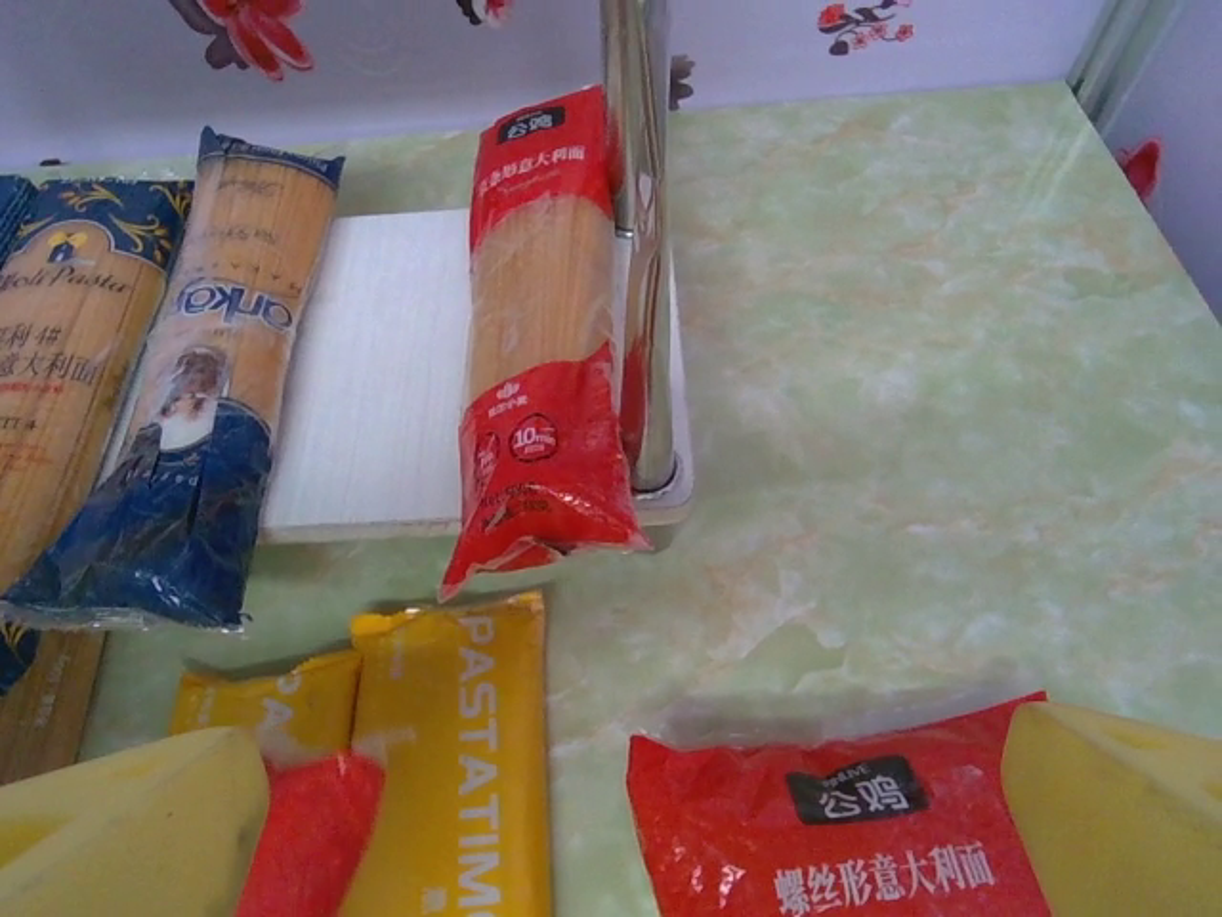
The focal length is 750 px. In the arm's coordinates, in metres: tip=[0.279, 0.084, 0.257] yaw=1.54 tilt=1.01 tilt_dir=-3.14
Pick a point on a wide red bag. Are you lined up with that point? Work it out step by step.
Wide red bag: at (860, 849)
Going straight down, the gripper lands at: (667, 873)
Gap right in the picture ≈ 0.067 m
Gap up in the picture ≈ 0.005 m
Picture right, in the arm's axes = (cos(yaw), sin(yaw)) = (cos(1.54), sin(1.54)) = (0.031, 1.000)
Picture up, in the arm's axes = (-sin(yaw), cos(yaw)) = (-1.000, 0.031)
Move = gap right * picture right + gap up * picture up = 0.067 * (0.031, 1.000) + 0.005 * (-1.000, 0.031) = (-0.003, 0.067) m
Goal = tip + move = (0.279, 0.084) + (-0.003, 0.067) = (0.276, 0.151) m
Distance to move = sqrt((-0.003)^2 + 0.067^2) = 0.067 m
Lined up (within 0.02 m)? 0.067 >= 0.02, so no
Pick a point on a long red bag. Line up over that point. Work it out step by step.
Long red bag: at (545, 344)
Going straight down, the gripper lands at: (667, 873)
Gap right in the picture ≈ -0.039 m
Gap up in the picture ≈ 0.188 m
Picture right, in the arm's axes = (cos(yaw), sin(yaw)) = (cos(1.54), sin(1.54)) = (0.031, 1.000)
Picture up, in the arm's axes = (-sin(yaw), cos(yaw)) = (-1.000, 0.031)
Move = gap right * picture right + gap up * picture up = -0.039 * (0.031, 1.000) + 0.188 * (-1.000, 0.031) = (-0.189, -0.033) m
Goal = tip + move = (0.279, 0.084) + (-0.189, -0.033) = (0.090, 0.051) m
Distance to move = sqrt((-0.189)^2 + (-0.033)^2) = 0.192 m
Lined up before the move (within 0.02 m)? 0.192 >= 0.02, so no
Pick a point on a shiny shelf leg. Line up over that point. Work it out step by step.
Shiny shelf leg: at (640, 251)
Going straight down, the gripper lands at: (667, 873)
Gap right in the picture ≈ 0.004 m
Gap up in the picture ≈ 0.145 m
Picture right, in the arm's axes = (cos(yaw), sin(yaw)) = (cos(1.54), sin(1.54)) = (0.031, 1.000)
Picture up, in the arm's axes = (-sin(yaw), cos(yaw)) = (-1.000, 0.031)
Move = gap right * picture right + gap up * picture up = 0.004 * (0.031, 1.000) + 0.145 * (-1.000, 0.031) = (-0.145, 0.008) m
Goal = tip + move = (0.279, 0.084) + (-0.145, 0.008) = (0.134, 0.092) m
Distance to move = sqrt((-0.145)^2 + 0.008^2) = 0.145 m
Lined up before the move (within 0.02 m)? 0.145 >= 0.02, so no
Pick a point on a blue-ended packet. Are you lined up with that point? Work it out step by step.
Blue-ended packet: at (193, 402)
Going straight down, the gripper lands at: (667, 873)
Gap right in the picture ≈ -0.192 m
Gap up in the picture ≈ 0.176 m
Picture right, in the arm's axes = (cos(yaw), sin(yaw)) = (cos(1.54), sin(1.54)) = (0.031, 1.000)
Picture up, in the arm's axes = (-sin(yaw), cos(yaw)) = (-1.000, 0.031)
Move = gap right * picture right + gap up * picture up = -0.192 * (0.031, 1.000) + 0.176 * (-1.000, 0.031) = (-0.182, -0.187) m
Goal = tip + move = (0.279, 0.084) + (-0.182, -0.187) = (0.097, -0.103) m
Distance to move = sqrt((-0.182)^2 + (-0.187)^2) = 0.261 m
Lined up (within 0.02 m)? 0.261 >= 0.02, so no
